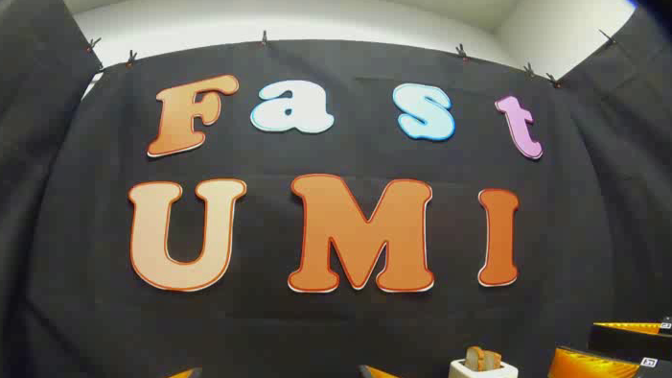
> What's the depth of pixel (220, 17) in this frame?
1.148 m.
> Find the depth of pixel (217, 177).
0.676 m.
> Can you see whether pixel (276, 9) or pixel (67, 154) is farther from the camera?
Pixel (276, 9).
